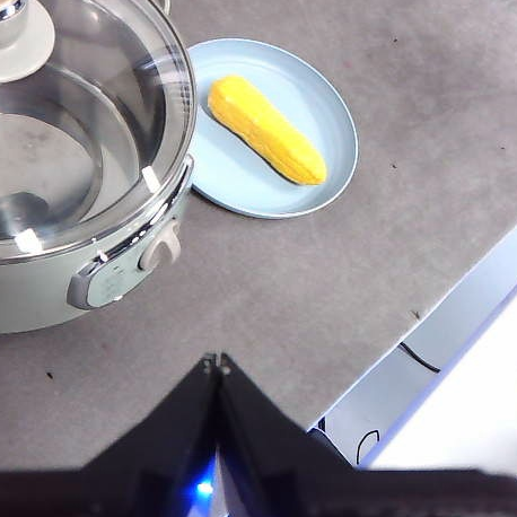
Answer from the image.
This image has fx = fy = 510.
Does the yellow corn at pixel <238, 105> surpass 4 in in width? no
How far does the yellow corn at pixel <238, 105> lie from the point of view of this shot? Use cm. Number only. 46.2
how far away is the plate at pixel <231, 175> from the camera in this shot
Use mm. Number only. 469
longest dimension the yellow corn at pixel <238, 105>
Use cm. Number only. 13.0
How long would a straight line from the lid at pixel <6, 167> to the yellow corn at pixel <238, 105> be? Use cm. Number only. 20.7
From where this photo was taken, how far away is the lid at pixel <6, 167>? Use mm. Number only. 378
